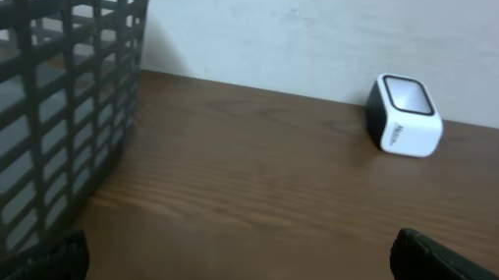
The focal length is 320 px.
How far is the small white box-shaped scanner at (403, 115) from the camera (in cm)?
49.5
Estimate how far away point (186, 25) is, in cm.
55.2
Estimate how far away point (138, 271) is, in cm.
26.1
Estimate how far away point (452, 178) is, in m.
0.463
